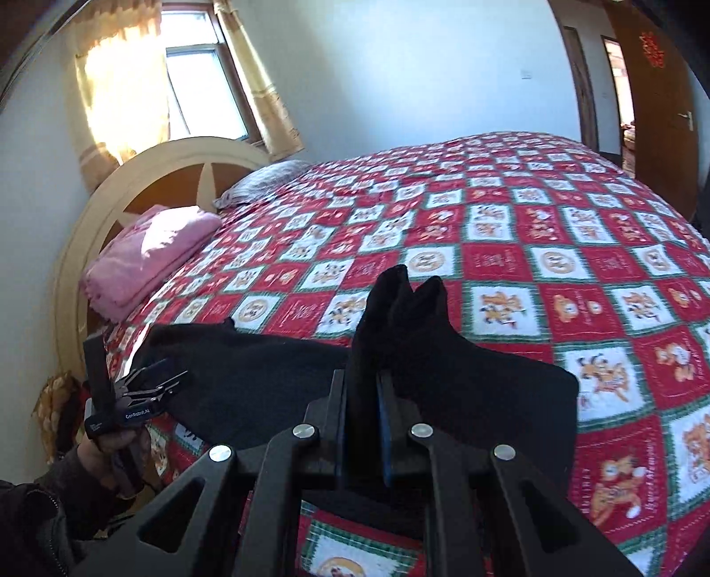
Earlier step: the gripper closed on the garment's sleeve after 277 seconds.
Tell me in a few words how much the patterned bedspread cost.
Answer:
Can't tell from the photo.
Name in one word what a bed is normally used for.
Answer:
Sleeping
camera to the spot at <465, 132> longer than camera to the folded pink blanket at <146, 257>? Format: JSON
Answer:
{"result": true}
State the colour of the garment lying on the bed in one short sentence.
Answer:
The garment on the bed is black.
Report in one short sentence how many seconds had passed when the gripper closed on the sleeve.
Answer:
The gripper closed on the sleeve after 277 seconds.
